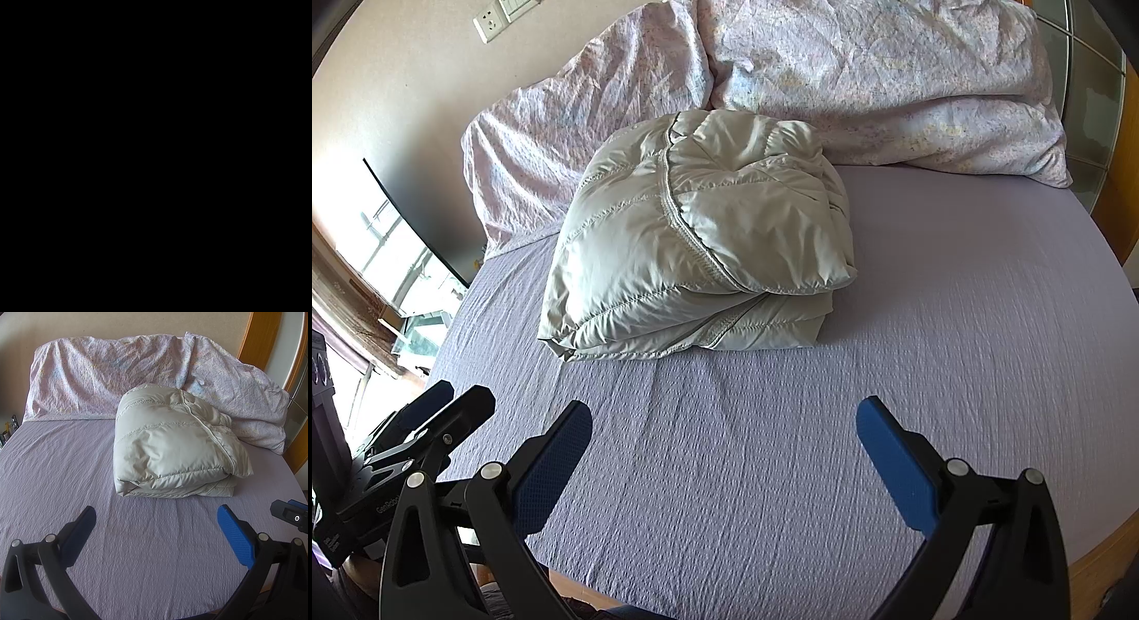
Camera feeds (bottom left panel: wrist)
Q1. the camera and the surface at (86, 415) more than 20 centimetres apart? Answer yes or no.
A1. yes

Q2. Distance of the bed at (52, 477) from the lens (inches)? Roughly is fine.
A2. 10

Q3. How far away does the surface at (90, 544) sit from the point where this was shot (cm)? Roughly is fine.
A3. 18

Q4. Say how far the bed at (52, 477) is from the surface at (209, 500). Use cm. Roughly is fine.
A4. 33

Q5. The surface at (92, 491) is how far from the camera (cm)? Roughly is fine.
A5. 25

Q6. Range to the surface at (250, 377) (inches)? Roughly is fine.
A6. 15

